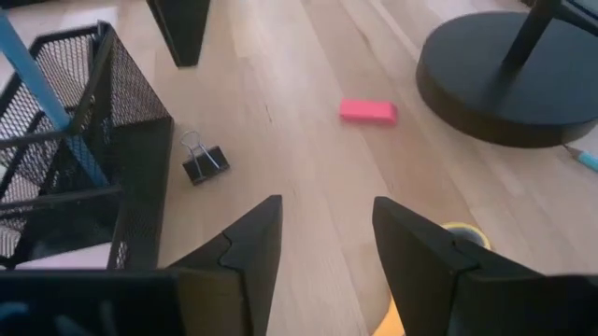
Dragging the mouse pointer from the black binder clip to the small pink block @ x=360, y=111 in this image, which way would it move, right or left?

right

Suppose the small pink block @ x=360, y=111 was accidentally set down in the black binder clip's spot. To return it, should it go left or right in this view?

right

